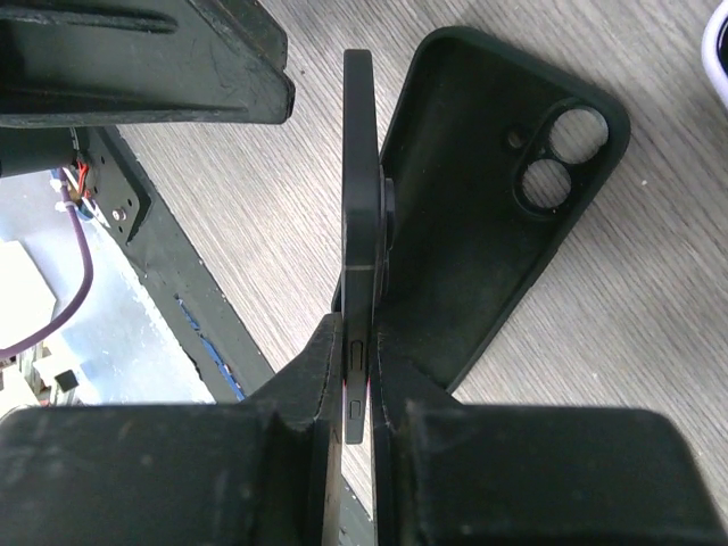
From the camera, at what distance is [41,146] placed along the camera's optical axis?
12.65 inches

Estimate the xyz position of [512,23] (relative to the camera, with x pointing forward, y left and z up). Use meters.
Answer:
(0.141, -0.047, 0.080)

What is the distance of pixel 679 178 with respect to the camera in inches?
5.09

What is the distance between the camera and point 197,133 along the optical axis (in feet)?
0.88

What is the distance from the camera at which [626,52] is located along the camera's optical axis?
0.13 meters

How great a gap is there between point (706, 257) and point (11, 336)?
72.7 cm

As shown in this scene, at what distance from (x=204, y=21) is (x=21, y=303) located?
611 mm

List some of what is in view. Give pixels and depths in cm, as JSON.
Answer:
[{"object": "dark phone", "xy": [358, 205], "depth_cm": 8.4}]

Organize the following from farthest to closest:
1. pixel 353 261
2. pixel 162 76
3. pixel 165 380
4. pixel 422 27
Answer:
pixel 165 380 → pixel 422 27 → pixel 162 76 → pixel 353 261

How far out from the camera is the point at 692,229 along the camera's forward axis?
0.13 meters

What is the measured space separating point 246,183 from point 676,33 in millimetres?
205

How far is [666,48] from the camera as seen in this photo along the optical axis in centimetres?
12.1

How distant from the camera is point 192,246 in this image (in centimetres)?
31.9

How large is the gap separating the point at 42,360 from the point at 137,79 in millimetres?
810

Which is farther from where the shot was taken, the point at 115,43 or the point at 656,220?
the point at 656,220

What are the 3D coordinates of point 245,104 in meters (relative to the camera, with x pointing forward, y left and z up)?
(0.125, 0.034, 0.048)

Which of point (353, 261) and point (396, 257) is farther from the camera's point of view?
point (396, 257)

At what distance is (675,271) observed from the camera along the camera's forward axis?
0.14m
